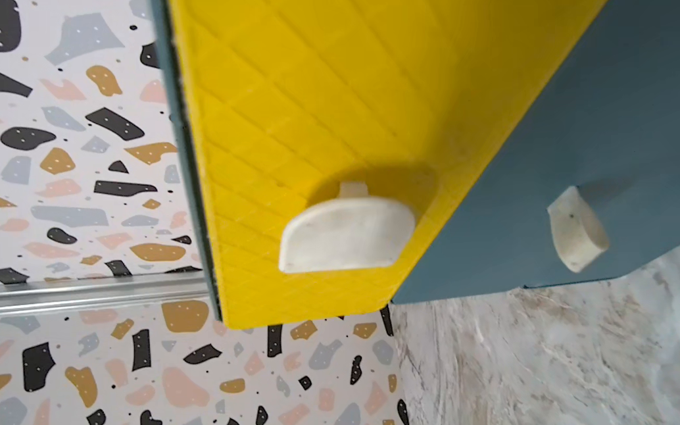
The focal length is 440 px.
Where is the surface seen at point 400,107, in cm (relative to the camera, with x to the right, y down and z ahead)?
(1.3, -2.0, 8.8)

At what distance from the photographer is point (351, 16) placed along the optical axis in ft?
0.23

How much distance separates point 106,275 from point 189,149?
2.182ft

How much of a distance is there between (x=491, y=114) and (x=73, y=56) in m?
0.37

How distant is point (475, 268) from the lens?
18.3 centimetres

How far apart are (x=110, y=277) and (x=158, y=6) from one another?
0.70m

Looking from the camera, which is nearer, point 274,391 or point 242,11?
point 242,11

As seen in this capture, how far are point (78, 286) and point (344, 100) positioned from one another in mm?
706

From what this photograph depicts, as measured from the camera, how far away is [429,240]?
0.481ft

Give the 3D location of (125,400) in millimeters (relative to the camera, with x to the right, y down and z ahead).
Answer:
(-290, 244, 649)

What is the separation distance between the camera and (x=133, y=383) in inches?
25.96

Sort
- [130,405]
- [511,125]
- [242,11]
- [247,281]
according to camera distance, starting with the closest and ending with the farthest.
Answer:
[242,11] → [511,125] → [247,281] → [130,405]

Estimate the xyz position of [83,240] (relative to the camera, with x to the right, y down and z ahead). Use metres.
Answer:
(-0.310, 0.034, 0.594)

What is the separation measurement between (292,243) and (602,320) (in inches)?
9.41

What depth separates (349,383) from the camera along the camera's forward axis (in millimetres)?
692

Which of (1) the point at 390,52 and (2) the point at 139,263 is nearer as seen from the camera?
(1) the point at 390,52

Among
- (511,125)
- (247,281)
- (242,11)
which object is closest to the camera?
(242,11)

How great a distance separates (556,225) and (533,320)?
224mm

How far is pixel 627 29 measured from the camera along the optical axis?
7.9cm

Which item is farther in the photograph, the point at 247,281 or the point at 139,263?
the point at 139,263

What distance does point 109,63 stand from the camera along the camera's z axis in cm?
37.9

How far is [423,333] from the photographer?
0.55 metres

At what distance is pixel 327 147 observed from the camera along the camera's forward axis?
96mm
